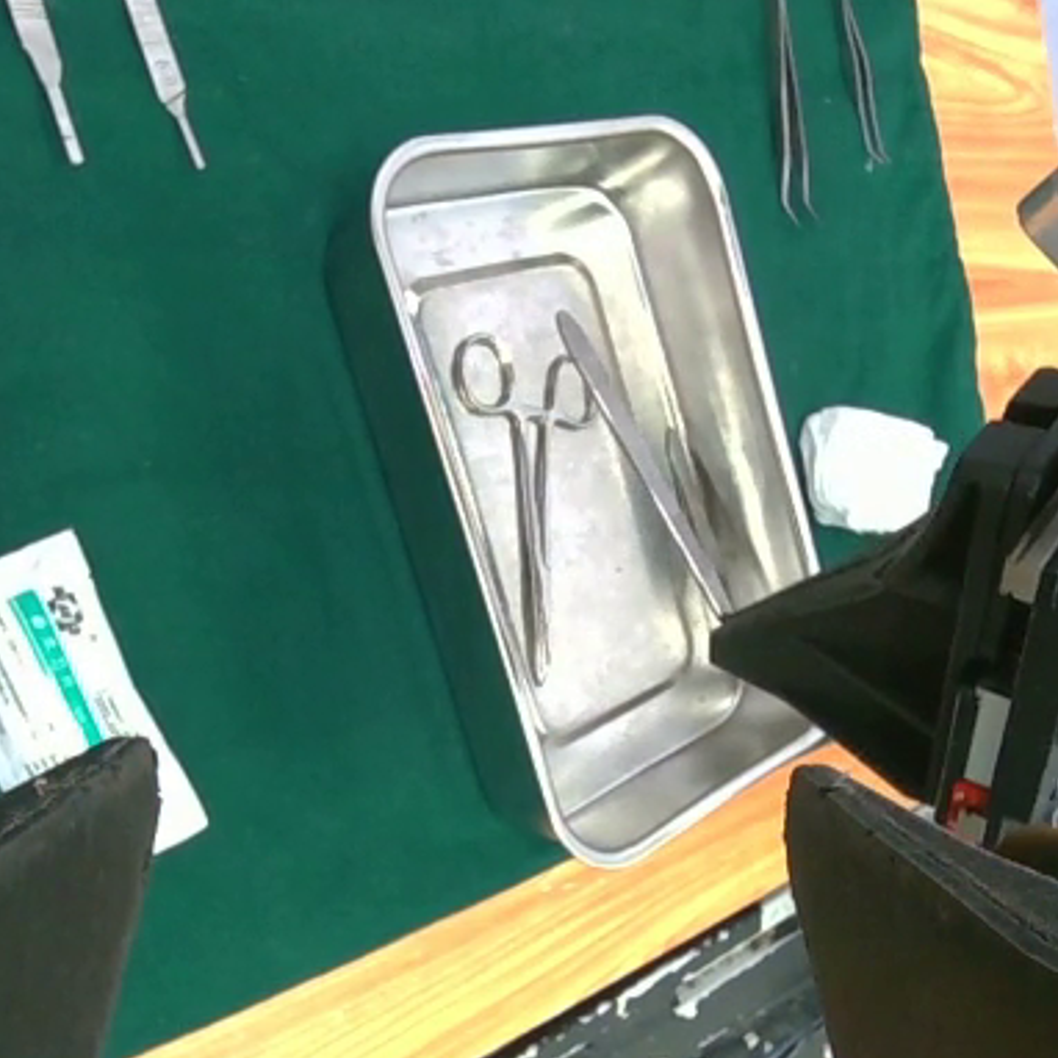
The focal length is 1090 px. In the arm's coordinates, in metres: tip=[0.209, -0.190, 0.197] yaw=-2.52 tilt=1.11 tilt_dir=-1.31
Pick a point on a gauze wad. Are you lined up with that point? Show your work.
Gauze wad: pixel (871, 463)
Spot straight below the gripper: (82, 765)
Offset right in the image ≈ 0.332 m
Offset up in the image ≈ 0.145 m
Image right, in the arm's axes = (cos(yaw), sin(yaw)) = (cos(-2.52), sin(-2.52)) = (-0.813, -0.582)
Image up, in the arm's axes = (-sin(yaw), cos(yaw)) = (0.582, -0.813)
Move = offset right * image right + offset up * image up = 0.332 * (-0.813, -0.582) + 0.145 * (0.582, -0.813) = (-0.186, -0.311) m
Target = tip + move = (0.209, -0.190) + (-0.186, -0.311) = (0.023, -0.501) m
Distance to move = sqrt((-0.186)^2 + (-0.311)^2) = 0.362 m
Lined up (within 0.02 m)? 0.362 >= 0.02, so no
